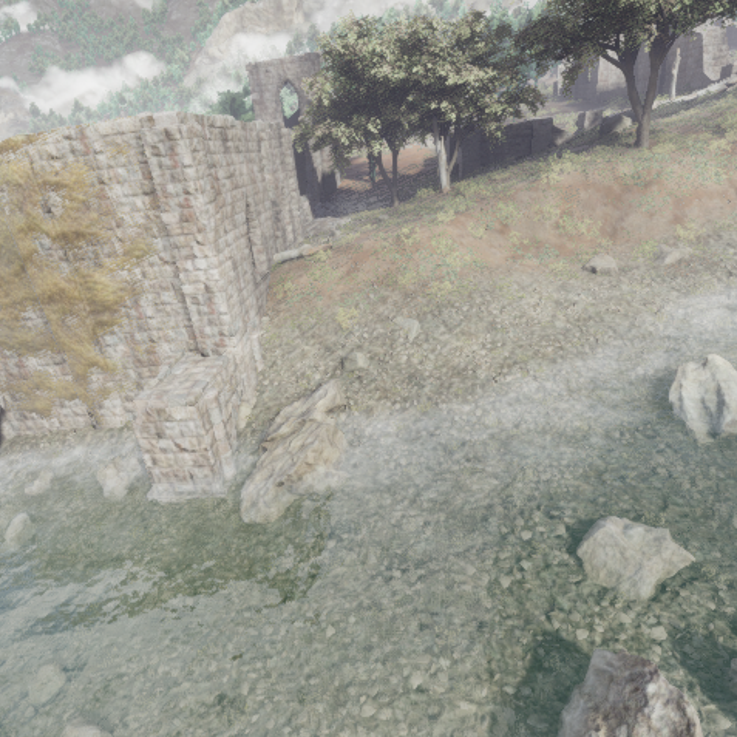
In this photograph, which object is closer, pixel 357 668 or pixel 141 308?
pixel 357 668

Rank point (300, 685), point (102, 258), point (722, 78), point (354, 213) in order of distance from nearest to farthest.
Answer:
1. point (300, 685)
2. point (102, 258)
3. point (354, 213)
4. point (722, 78)

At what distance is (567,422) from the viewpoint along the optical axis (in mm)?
14125

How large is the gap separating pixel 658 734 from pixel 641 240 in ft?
65.9

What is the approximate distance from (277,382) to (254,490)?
5.03 m

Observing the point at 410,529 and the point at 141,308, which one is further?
the point at 141,308

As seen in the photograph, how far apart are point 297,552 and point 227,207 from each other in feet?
38.3

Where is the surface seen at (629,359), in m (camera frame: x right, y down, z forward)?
(8.05, -0.28, 16.19)

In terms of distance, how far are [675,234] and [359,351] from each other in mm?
14566

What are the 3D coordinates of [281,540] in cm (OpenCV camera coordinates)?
(-220, 430, 1220)

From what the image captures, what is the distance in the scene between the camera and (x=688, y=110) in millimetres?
31185

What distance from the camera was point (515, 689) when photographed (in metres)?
8.59

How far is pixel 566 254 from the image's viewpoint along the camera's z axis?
72.9 ft

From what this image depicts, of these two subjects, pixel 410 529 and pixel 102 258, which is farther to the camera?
pixel 102 258

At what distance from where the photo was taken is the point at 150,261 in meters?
14.9

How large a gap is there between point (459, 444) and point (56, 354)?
44.9ft

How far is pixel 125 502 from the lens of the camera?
46.9 feet

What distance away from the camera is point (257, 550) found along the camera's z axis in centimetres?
1205

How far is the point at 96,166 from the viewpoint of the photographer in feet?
45.3

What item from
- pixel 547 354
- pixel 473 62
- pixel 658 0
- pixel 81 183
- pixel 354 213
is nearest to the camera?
pixel 81 183

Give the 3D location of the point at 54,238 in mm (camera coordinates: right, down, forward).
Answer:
(-9593, -3962, 14341)

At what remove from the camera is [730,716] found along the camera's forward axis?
7.93 m

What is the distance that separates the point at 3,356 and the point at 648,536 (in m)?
19.7
